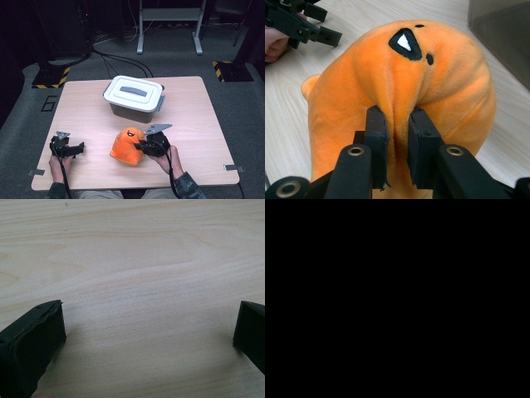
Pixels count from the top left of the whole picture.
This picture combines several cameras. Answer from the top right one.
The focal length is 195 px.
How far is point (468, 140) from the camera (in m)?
0.106
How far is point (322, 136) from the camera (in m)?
0.115
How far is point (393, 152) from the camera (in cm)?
9.0
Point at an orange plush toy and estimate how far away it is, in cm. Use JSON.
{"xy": [430, 76], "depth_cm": 9.3}
